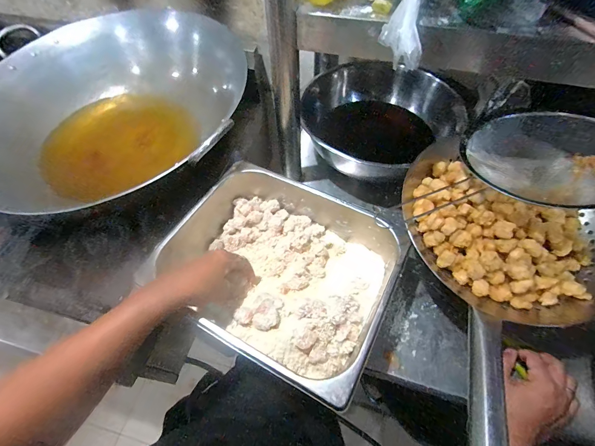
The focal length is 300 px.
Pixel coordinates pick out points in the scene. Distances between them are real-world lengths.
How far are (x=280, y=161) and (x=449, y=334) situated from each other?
42.0 cm

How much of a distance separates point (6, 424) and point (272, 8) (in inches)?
19.69

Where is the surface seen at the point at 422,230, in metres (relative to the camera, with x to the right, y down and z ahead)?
(0.184, 0.011, 0.441)

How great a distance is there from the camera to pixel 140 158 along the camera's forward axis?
0.68 m

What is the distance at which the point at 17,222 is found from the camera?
1.996ft

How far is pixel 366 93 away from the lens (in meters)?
0.65

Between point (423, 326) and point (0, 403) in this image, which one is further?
point (423, 326)

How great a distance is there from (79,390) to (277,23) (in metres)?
0.47

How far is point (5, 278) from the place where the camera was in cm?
56.3

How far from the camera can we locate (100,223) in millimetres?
594

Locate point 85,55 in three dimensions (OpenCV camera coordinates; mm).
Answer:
(-514, -406, 728)

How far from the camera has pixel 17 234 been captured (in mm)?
601

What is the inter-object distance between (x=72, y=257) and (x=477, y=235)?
0.70 meters

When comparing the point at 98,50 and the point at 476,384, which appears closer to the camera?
the point at 476,384

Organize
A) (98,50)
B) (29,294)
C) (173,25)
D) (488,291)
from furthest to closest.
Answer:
(98,50)
(173,25)
(29,294)
(488,291)

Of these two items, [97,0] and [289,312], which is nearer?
[289,312]

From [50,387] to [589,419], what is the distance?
664 mm

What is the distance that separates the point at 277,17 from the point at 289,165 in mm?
270

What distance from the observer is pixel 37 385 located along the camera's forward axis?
268 mm

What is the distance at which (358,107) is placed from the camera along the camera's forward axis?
659 millimetres

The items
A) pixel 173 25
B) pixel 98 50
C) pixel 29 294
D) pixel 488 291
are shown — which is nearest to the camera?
pixel 488 291

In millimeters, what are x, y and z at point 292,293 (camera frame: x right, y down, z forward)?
(-8, 105, 448)

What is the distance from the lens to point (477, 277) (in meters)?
0.40
